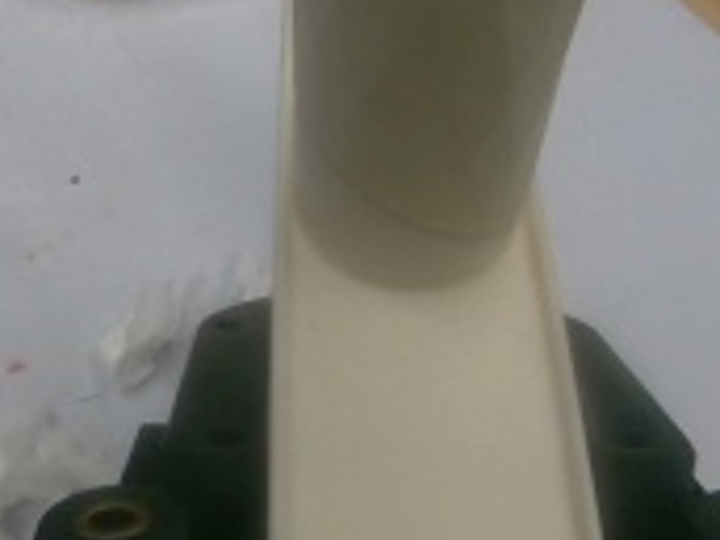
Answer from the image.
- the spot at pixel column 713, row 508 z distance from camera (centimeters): 7.3
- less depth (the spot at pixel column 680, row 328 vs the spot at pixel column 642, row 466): spot at pixel column 642, row 466
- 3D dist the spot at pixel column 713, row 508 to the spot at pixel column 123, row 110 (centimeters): 23.2
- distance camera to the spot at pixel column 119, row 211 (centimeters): 24.7
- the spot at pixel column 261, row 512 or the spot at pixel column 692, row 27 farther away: spot at pixel column 692, row 27
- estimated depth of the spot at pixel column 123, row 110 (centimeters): 27.3
